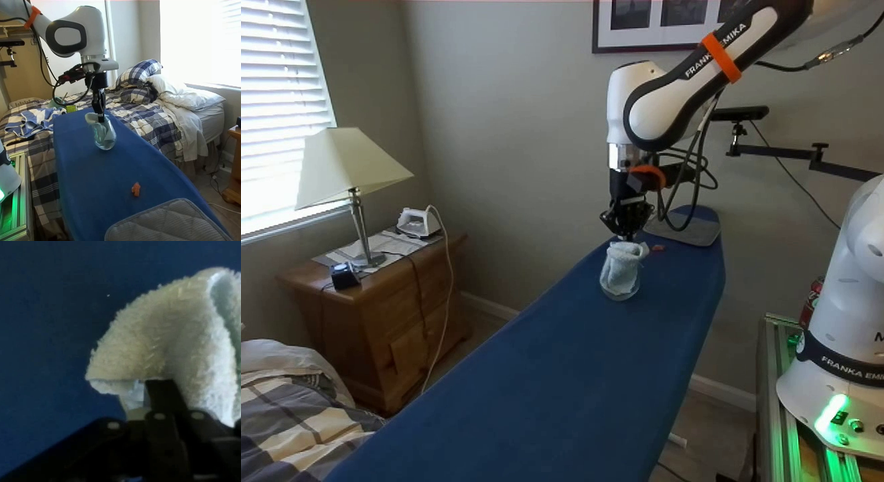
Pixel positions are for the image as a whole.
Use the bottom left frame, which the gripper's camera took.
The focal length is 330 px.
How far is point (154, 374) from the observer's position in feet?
0.590

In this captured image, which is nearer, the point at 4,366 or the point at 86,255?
the point at 86,255

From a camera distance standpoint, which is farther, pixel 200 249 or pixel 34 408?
pixel 34 408

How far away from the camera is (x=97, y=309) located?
27.4 cm

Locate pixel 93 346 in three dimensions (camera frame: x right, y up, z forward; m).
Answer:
(-0.023, 0.013, 0.282)

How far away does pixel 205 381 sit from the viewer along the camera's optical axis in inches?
6.31

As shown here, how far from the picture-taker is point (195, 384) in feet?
0.529

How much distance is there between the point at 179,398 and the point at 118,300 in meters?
0.146

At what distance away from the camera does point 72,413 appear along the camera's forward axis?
297 millimetres

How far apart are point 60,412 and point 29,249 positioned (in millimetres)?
141

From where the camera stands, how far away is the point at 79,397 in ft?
0.962

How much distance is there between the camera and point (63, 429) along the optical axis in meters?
0.300

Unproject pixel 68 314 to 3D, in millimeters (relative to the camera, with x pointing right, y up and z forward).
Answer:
(-43, 39, 275)

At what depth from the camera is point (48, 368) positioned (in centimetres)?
28.6

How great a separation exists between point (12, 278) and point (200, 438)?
21.3 cm

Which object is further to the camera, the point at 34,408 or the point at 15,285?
the point at 34,408

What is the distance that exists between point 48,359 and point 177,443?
19.9 centimetres

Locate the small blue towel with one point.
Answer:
(194, 331)
